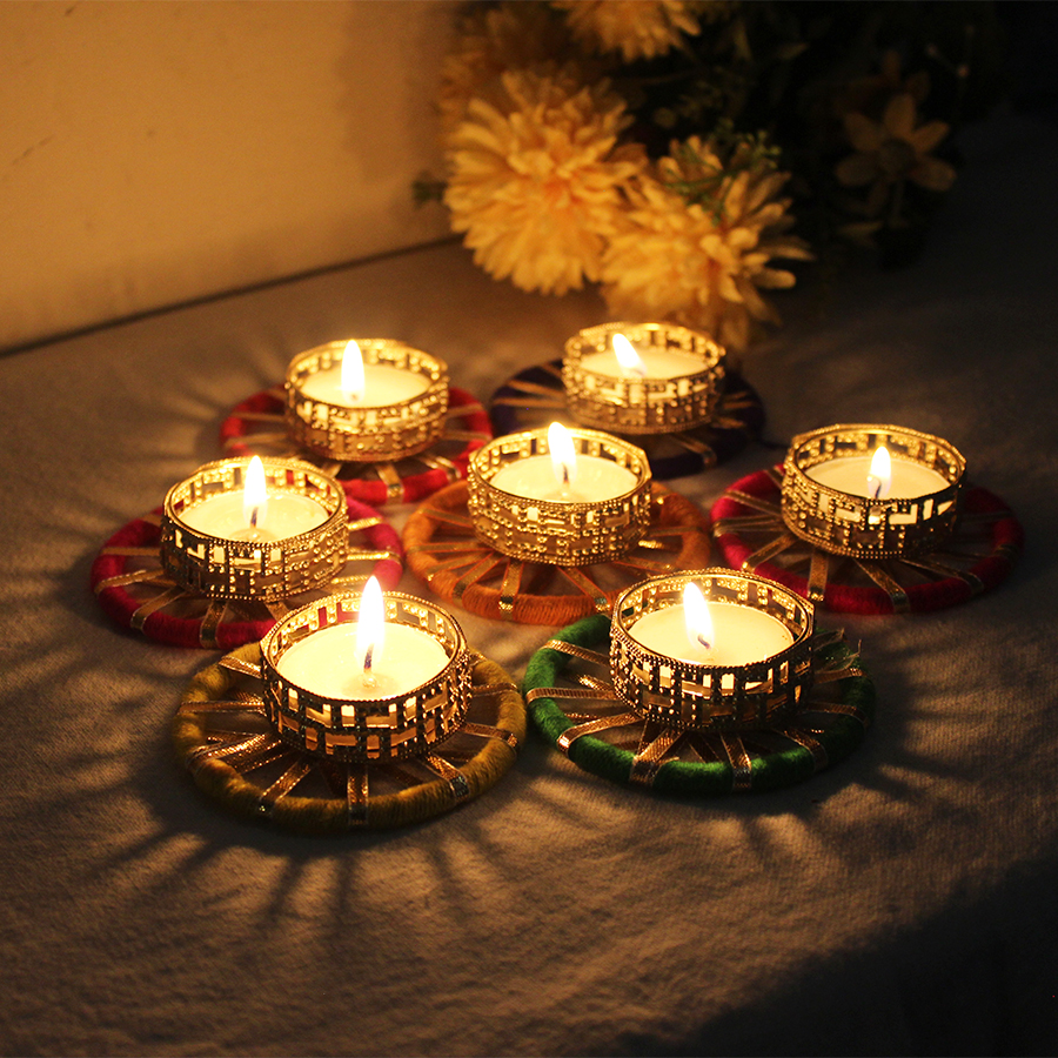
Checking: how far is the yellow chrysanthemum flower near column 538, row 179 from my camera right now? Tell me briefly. Approximately 61.1 cm.
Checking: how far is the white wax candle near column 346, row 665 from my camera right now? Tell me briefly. Approximately 46.8 cm.
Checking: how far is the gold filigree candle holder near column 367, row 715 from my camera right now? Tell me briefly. Approximately 44.0 cm.
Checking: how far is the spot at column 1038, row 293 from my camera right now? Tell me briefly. Approximately 66.8 cm.
